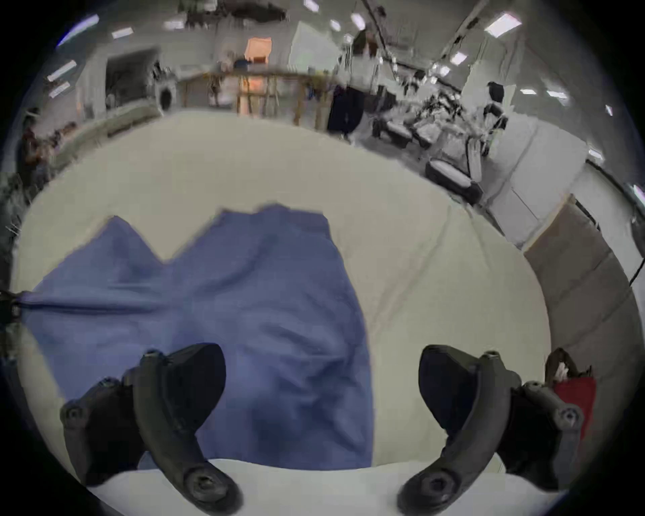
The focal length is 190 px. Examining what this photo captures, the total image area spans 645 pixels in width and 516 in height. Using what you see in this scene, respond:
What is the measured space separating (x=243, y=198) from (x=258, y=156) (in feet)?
0.552

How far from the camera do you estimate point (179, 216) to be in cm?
20.9

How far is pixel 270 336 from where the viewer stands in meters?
0.154

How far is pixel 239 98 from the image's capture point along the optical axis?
2.058 meters

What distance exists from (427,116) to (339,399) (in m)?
4.674

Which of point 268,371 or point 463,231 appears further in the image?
point 463,231

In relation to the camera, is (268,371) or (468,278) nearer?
(268,371)

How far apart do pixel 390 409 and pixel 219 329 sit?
17.3 centimetres

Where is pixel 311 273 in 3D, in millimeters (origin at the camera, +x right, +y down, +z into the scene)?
(-12, 17, 209)

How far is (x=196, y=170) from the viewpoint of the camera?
0.284 m

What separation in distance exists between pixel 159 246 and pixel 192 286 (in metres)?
0.079

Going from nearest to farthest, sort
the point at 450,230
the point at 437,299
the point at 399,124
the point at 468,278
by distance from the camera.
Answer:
the point at 437,299
the point at 468,278
the point at 450,230
the point at 399,124

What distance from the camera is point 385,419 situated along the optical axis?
0.126 meters

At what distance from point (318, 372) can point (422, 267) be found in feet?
0.701

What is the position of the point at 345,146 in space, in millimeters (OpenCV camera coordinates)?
(75, -372, 563)

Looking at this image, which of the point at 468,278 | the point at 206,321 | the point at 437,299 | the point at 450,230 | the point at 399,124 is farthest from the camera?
the point at 399,124

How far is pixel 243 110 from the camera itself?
2.379 m

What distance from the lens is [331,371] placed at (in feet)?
0.486

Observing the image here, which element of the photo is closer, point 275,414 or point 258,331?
point 275,414

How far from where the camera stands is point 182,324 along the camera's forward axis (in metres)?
0.135

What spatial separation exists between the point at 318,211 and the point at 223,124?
55.8 cm

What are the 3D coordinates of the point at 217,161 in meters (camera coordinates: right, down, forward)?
(-0.214, -0.198, 0.319)

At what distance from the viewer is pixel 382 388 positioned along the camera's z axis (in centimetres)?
14.6
